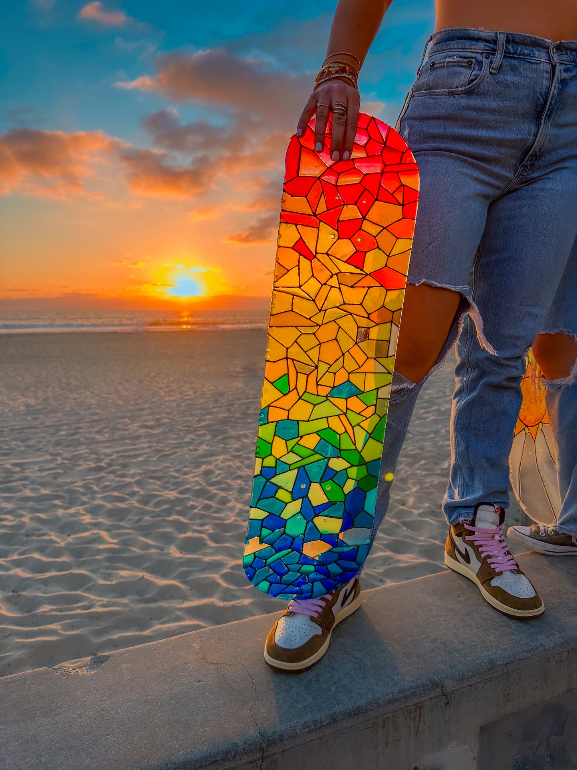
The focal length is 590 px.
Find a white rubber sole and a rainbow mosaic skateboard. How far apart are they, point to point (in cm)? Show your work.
White rubber sole: at (488, 595), depth ~ 102.6 cm
Rainbow mosaic skateboard: at (328, 360), depth ~ 94.4 cm
Gap across the image ~ 49.2 cm
Depth gap = 102.6 - 94.4 = 8.2 cm
Distance = sqrt(gap across the image**2 + depth gap**2) = sqrt(49.2**2 + 8.2**2) = 49.9 cm
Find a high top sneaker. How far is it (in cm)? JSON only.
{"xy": [491, 563], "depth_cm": 104.5}
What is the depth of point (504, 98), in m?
0.911
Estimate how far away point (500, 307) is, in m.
0.995
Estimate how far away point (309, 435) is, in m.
0.944
